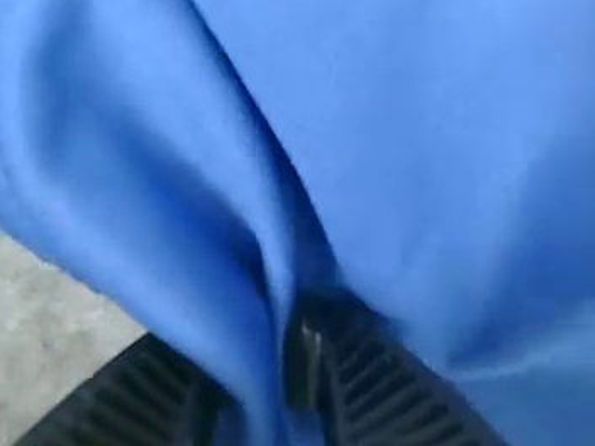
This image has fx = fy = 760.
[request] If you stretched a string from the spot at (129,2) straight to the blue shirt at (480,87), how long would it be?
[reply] 5.0 centimetres.
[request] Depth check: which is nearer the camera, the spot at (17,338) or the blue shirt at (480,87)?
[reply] The blue shirt at (480,87).
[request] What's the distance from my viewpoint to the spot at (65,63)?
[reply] 10.3 centimetres.
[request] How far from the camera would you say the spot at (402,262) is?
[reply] 11.9 centimetres.
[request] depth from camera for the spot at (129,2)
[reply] 10.2 centimetres.
